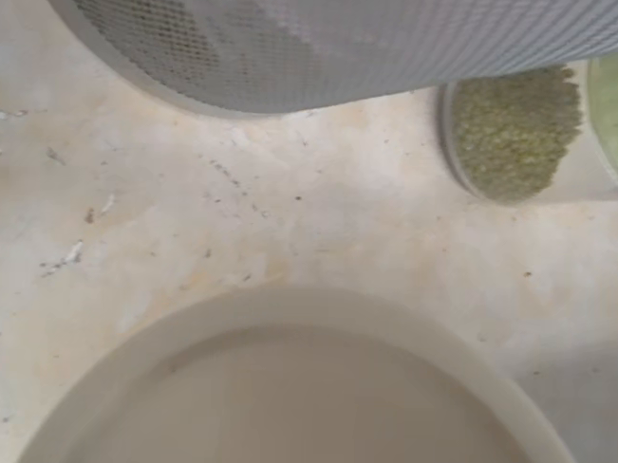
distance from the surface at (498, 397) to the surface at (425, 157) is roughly 260 mm
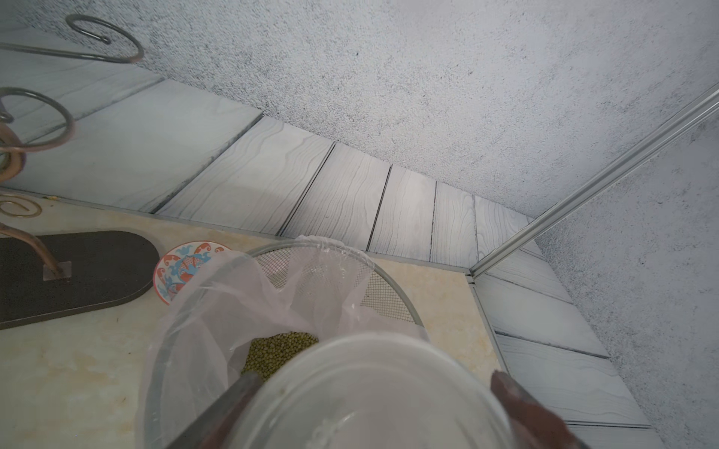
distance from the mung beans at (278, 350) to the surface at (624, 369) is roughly 729 mm
